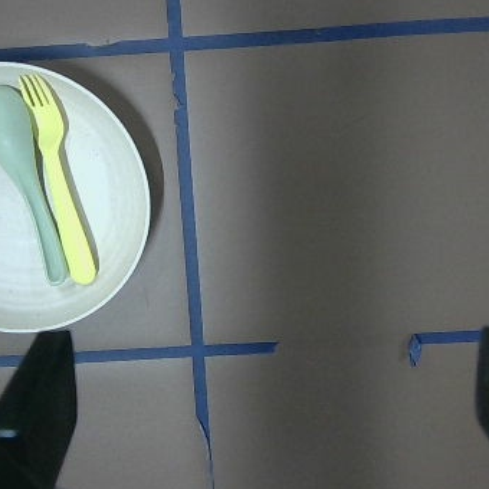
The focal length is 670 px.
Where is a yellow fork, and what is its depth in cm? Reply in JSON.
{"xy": [36, 94], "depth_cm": 47.4}
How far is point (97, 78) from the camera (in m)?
0.488
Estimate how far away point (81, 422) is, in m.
0.547
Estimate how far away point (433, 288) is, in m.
0.515
